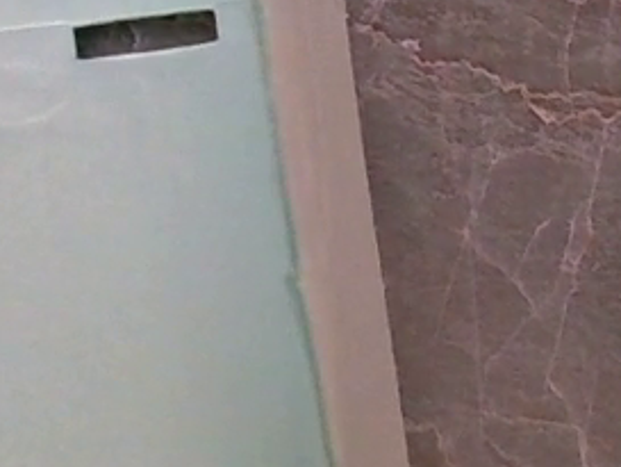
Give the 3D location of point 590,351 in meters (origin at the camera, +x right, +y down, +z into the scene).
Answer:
(0.041, 0.018, 0.129)

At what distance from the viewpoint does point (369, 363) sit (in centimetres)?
12.6

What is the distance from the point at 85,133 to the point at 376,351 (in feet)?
0.169

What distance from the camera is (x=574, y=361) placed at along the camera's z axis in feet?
0.422

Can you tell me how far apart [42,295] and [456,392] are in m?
0.060

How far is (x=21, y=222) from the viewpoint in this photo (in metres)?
0.126

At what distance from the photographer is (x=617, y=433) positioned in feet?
0.417

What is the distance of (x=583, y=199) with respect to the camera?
13.3 cm

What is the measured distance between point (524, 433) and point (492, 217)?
3.2 centimetres

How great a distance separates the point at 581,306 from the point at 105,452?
2.81 inches

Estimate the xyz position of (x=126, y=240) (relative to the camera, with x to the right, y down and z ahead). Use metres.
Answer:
(-0.026, 0.001, 0.126)

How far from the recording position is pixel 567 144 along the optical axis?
134mm

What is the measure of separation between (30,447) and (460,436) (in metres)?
0.060

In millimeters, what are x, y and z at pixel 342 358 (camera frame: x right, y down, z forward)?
(5, 18, 125)

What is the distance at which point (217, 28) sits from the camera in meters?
0.132

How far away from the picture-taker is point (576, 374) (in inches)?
5.05

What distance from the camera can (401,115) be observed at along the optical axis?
13.4cm

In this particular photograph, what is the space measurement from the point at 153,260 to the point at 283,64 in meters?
0.034
